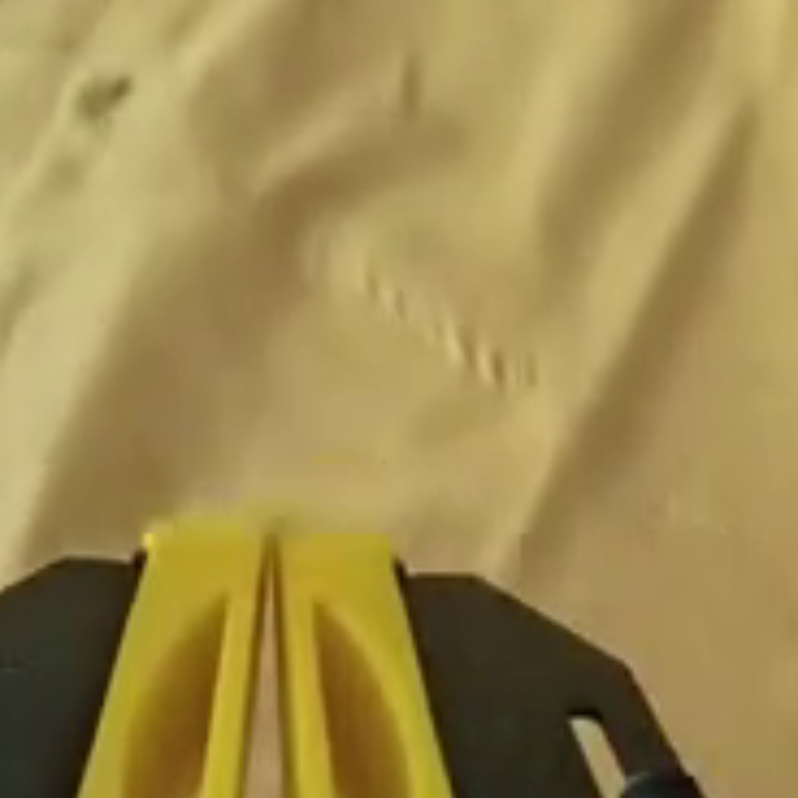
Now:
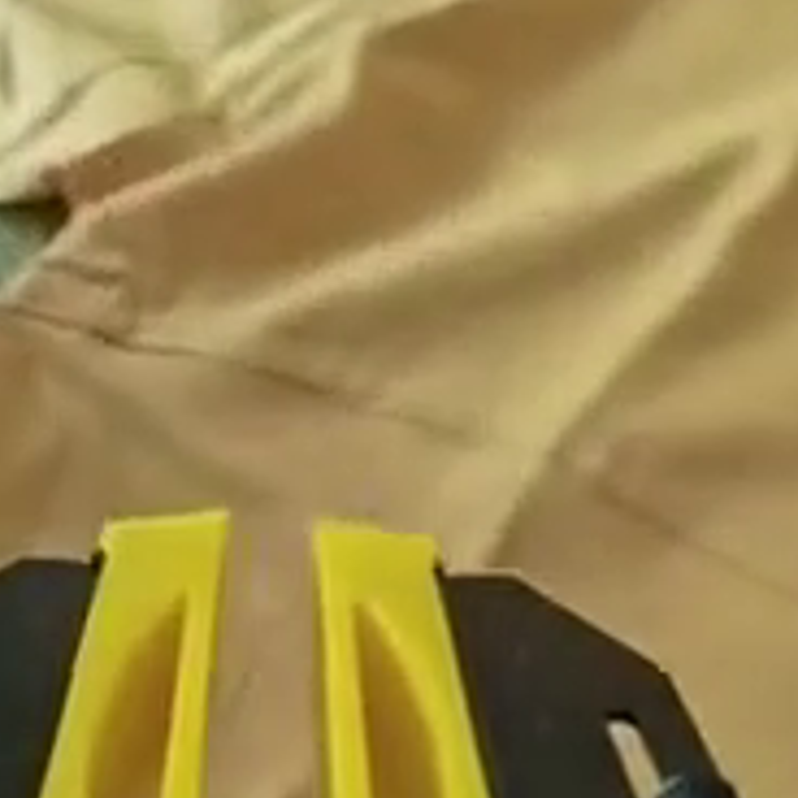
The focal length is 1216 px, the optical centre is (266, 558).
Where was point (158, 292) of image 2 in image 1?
out of view
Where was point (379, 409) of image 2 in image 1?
out of view
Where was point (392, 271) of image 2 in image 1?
out of view
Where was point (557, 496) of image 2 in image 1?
out of view
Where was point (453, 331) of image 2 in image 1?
out of view
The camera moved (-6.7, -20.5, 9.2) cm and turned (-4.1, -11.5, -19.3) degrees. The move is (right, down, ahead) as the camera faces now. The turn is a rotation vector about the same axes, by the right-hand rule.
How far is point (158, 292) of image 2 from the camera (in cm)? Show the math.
Match in image 1: out of view, so can't triangulate
Estimated depth: about 37.3 cm
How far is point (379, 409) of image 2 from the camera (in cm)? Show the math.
Match in image 1: out of view, so can't triangulate
Estimated depth: about 33.1 cm
